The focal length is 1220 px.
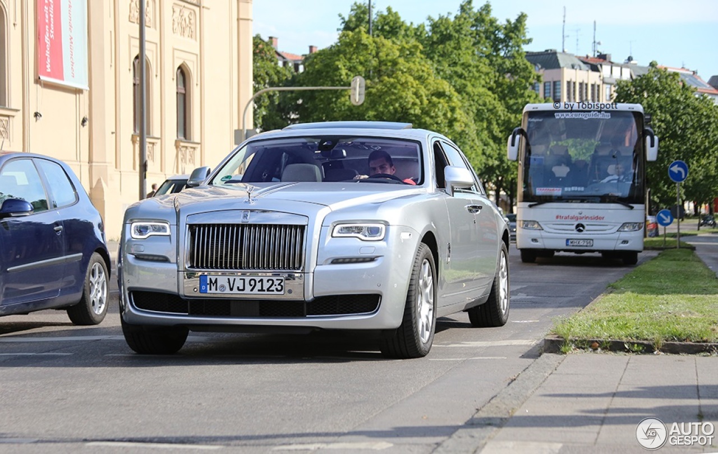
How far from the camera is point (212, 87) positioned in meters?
45.5

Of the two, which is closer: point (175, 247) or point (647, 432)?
point (647, 432)

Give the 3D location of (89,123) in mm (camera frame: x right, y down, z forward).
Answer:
(-8100, -3110, 36688)

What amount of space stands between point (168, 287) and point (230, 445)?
3041mm

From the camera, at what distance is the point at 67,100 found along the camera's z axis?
116 feet

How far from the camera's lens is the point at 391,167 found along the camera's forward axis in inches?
375

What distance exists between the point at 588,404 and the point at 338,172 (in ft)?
12.4

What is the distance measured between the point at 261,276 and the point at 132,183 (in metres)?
31.7

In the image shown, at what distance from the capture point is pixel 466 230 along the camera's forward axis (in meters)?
10.1

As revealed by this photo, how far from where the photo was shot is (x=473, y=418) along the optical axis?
5.76 m

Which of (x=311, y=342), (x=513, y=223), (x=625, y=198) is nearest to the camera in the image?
(x=311, y=342)

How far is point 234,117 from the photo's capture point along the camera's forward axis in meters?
48.3

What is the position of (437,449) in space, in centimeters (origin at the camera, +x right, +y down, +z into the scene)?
(32, 92, 507)

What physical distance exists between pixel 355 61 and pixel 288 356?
52.4 m

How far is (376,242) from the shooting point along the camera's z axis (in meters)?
8.11

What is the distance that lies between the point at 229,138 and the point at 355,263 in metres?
40.1

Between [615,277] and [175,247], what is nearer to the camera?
[175,247]

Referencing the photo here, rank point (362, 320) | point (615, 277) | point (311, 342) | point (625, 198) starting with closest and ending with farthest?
point (362, 320)
point (311, 342)
point (615, 277)
point (625, 198)

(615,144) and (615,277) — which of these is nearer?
(615,277)

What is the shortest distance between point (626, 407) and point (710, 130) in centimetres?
5064

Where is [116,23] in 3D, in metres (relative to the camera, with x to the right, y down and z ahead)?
(-7.50, -6.32, 37.84)

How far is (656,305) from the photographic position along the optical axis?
11.7 meters

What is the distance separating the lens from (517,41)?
259ft
